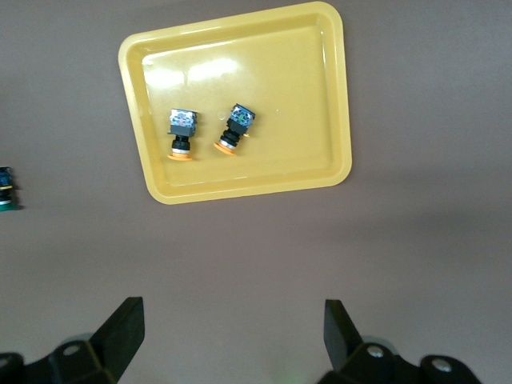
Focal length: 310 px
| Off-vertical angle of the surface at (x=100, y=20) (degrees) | 90 deg |
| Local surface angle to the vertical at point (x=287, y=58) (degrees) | 89 deg |
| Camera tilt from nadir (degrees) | 15 deg |
